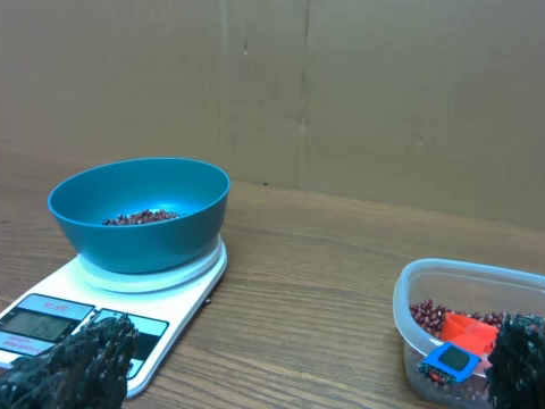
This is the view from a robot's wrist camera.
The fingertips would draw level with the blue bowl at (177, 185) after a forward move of 347 mm.
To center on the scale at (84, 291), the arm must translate left.
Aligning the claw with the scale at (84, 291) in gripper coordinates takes 221 mm to the left and 148 mm down.
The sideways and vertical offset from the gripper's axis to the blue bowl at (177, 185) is 174 mm to the left and 97 mm down.
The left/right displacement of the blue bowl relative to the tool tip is 174 mm to the left.
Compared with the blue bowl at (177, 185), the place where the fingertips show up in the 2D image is lower.
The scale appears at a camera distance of 345 mm.
